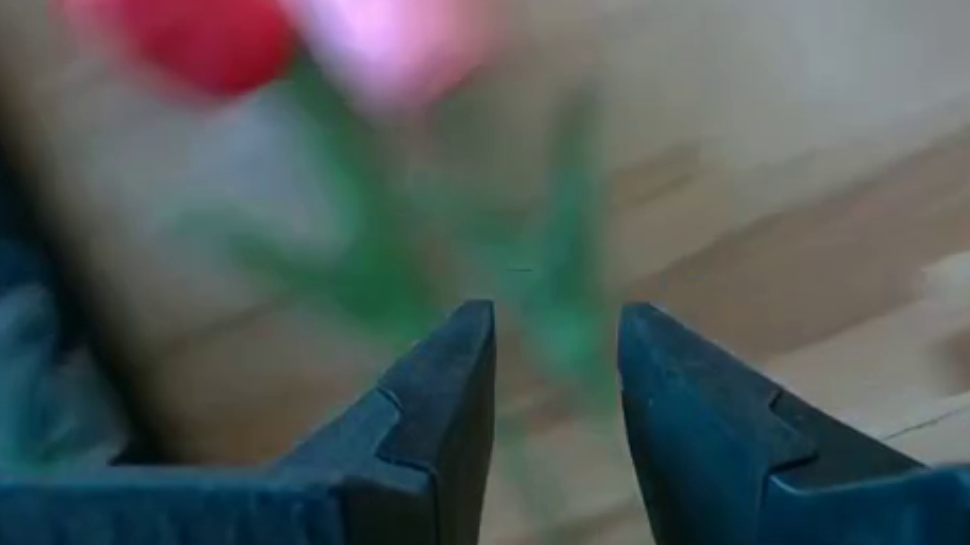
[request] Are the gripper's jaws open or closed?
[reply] The jaws are open, with a gap between their tips.
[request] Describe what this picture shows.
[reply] Two dark gripper jaws point toward a blurry red flower and a pink flower with green stems and leaves, over a wood-patterned surface.
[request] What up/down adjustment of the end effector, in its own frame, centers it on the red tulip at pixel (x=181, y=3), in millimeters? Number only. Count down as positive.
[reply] -48
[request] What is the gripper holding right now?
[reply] The gripper isn't holding anything; there is nothing between its jaws.
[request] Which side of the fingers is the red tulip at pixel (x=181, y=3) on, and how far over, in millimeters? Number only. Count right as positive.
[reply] -82
